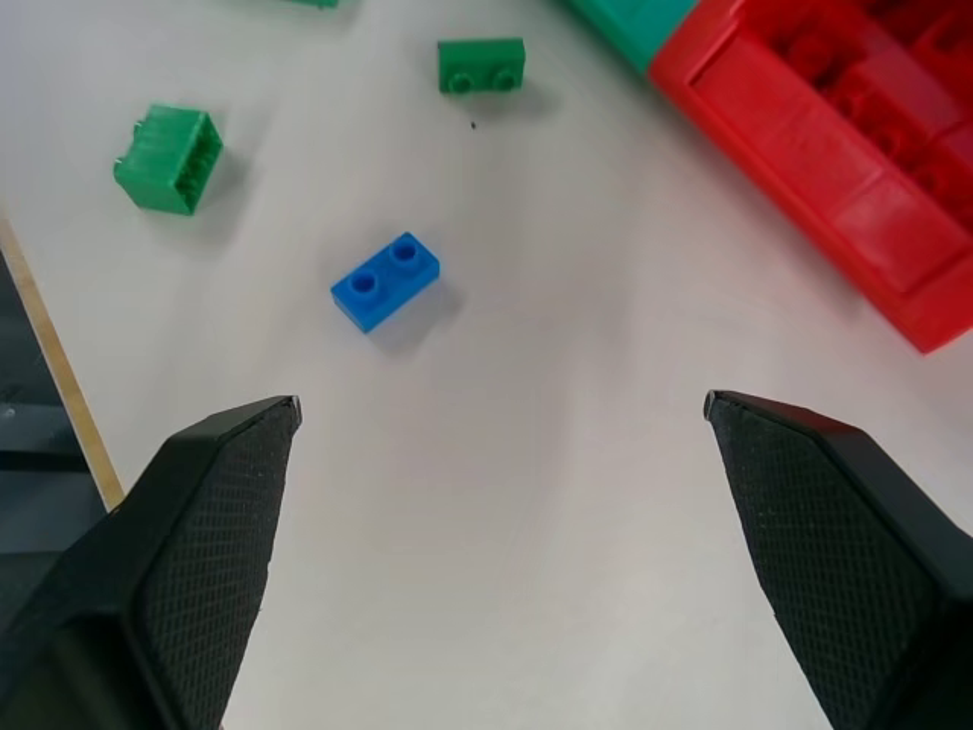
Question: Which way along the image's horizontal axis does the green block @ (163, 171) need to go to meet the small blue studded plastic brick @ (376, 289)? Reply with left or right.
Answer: right

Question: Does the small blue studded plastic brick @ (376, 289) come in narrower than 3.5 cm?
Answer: Yes.

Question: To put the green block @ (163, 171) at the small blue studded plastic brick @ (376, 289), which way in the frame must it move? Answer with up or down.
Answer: down

